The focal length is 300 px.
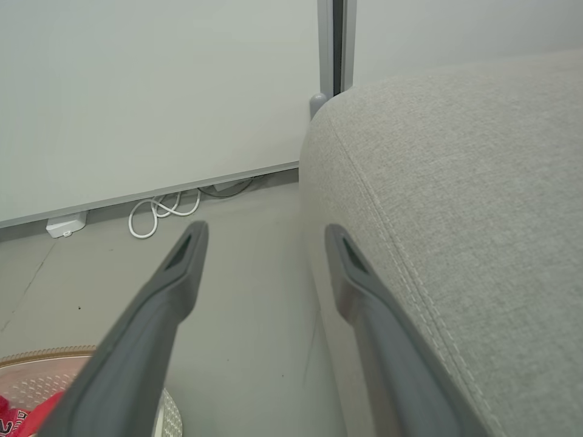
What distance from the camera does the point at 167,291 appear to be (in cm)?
7.1

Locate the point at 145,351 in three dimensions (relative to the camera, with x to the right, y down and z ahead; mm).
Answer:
(-31, 29, 60)

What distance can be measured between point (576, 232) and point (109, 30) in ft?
2.221

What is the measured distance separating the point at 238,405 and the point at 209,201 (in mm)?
509

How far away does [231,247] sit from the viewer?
2.181 ft

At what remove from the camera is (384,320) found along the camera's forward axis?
0.228ft

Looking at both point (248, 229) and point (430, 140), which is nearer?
point (430, 140)

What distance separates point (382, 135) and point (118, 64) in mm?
534

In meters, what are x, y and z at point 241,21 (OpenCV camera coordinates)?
(-0.093, -0.365, 0.530)

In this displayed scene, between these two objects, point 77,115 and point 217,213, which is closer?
point 77,115

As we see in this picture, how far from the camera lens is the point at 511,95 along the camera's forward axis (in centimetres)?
27.5

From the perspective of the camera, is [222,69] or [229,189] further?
[229,189]

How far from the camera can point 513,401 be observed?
124mm

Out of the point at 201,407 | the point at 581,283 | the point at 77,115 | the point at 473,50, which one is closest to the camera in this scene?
the point at 581,283

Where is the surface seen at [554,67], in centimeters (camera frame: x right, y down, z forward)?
(27.9, -16.0, 31.7)

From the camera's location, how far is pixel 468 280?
6.41 inches

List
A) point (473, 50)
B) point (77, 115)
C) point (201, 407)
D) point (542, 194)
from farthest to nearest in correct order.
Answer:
1. point (473, 50)
2. point (77, 115)
3. point (201, 407)
4. point (542, 194)

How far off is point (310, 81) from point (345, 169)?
426 millimetres

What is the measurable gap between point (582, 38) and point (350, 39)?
1.802 ft

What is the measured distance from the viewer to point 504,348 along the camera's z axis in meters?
0.137

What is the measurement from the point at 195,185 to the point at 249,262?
0.264 meters

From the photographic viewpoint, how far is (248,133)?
0.679m

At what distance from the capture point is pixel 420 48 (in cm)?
62.8
